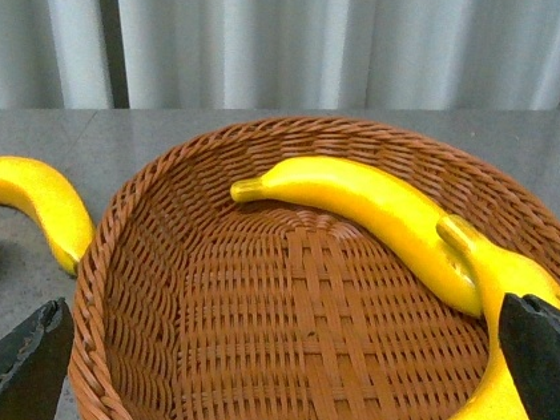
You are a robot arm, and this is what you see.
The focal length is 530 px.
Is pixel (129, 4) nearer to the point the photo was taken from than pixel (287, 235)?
No

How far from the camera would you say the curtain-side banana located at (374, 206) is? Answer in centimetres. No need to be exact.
36

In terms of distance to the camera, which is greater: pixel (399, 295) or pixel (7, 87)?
pixel (7, 87)

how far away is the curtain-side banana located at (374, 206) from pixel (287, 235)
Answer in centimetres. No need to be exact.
6

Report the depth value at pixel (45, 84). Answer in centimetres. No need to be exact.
64

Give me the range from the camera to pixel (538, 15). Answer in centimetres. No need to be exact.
62

